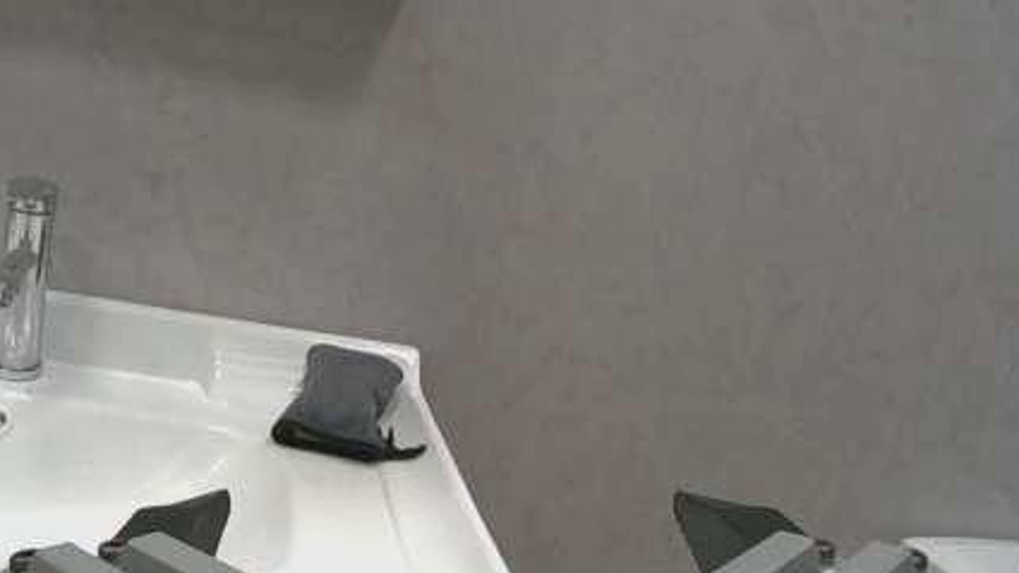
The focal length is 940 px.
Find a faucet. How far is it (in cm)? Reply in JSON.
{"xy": [13, 288], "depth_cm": 81.6}
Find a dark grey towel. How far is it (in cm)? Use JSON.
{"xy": [336, 413], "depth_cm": 89.7}
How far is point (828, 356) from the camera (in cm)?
116.0
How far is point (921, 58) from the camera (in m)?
1.087
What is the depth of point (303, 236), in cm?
101.3
